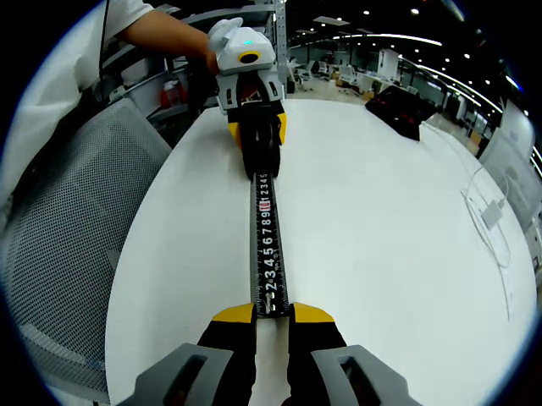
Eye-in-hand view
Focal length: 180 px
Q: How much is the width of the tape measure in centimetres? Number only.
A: 2.3
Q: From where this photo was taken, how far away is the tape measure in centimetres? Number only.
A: 11.7
